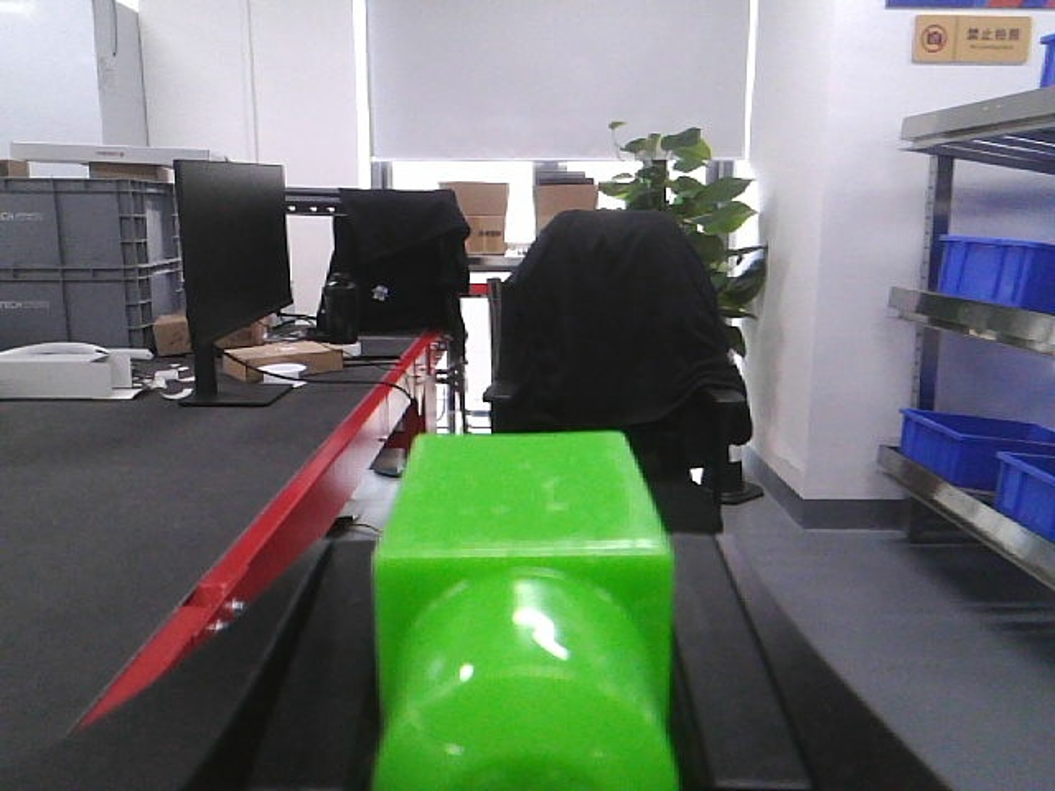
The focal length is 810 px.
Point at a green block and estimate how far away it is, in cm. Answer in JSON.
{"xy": [525, 561], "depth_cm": 8.3}
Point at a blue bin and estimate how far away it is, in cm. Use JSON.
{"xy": [1027, 477], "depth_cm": 214.6}
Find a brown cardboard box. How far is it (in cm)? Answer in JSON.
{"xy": [314, 355], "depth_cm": 191.7}
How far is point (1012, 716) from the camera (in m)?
1.93
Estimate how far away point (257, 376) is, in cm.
179.2
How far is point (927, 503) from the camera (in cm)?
253.5
